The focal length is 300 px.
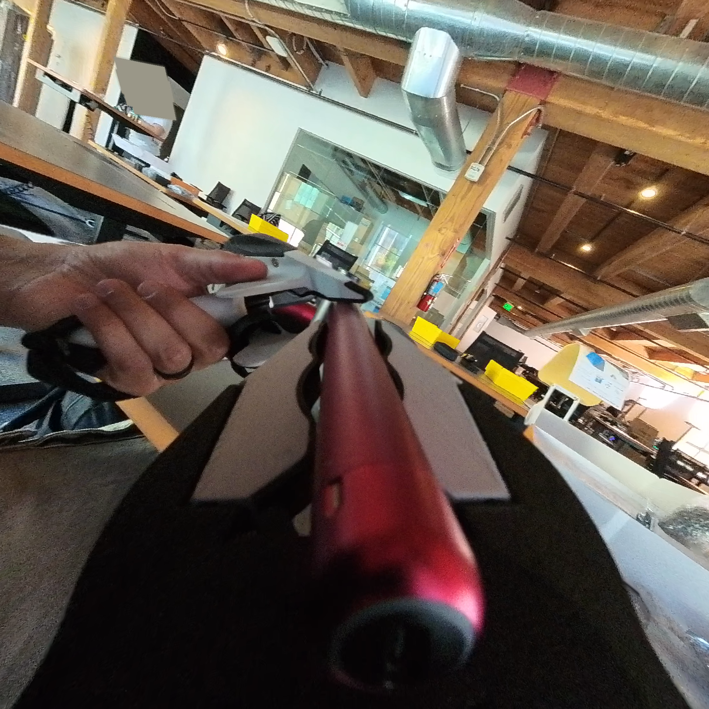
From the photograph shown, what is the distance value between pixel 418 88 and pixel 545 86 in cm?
100.6

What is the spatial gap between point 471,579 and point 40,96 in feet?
24.716

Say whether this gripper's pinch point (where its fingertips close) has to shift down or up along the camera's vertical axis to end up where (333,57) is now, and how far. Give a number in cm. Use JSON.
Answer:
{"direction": "up", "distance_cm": 450.8}

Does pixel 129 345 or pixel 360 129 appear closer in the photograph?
pixel 129 345

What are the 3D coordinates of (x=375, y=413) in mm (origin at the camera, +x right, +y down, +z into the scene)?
(4, 12, 63)

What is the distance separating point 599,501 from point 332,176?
5.517 meters

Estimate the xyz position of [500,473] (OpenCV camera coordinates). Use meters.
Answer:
(0.033, 0.027, 0.067)

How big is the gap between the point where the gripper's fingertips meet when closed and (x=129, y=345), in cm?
12.4

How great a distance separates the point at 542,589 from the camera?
4.7cm

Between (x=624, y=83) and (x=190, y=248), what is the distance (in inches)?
122.62

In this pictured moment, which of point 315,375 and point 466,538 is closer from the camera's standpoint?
point 466,538

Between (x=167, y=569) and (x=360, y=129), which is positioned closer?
(x=167, y=569)

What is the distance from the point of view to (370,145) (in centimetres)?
449.9

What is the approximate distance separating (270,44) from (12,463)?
19.684 feet

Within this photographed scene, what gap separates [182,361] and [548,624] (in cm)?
19.0

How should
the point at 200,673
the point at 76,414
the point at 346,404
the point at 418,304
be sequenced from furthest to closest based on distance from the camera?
the point at 418,304 → the point at 76,414 → the point at 346,404 → the point at 200,673

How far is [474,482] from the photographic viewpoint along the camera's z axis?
0.065 meters

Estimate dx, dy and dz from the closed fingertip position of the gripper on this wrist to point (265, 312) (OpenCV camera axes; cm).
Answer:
(-6.2, -1.5, 5.8)

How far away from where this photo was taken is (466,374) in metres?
1.429

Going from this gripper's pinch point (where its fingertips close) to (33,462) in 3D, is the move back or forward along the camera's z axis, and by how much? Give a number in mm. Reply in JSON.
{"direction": "forward", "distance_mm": 147}

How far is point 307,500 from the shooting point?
2.98 inches

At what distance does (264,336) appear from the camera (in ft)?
0.637

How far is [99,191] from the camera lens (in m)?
0.781

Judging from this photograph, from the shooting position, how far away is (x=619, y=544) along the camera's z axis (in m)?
0.442

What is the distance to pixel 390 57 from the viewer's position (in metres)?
3.013

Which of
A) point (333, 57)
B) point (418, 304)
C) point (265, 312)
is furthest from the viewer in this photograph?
point (333, 57)

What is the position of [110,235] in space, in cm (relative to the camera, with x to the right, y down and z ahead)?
(-75.0, -36.7, 91.6)
